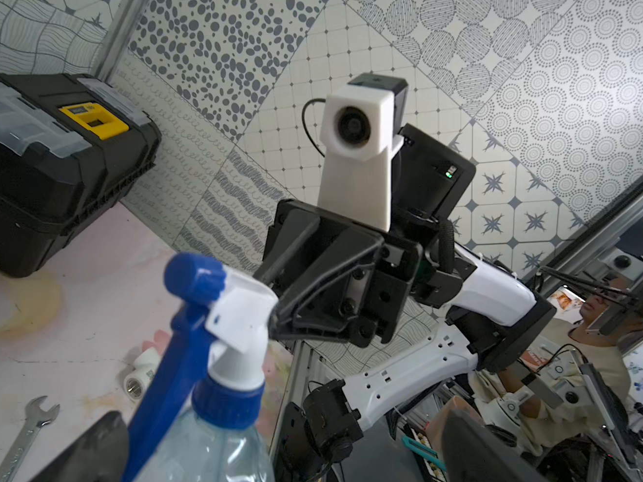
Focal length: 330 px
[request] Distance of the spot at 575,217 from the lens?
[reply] 28.9in
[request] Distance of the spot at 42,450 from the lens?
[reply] 12.3in
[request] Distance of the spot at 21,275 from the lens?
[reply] 16.3in
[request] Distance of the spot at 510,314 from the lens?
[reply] 18.5in
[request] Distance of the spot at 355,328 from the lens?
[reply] 8.3in
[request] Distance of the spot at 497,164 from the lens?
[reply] 28.0in
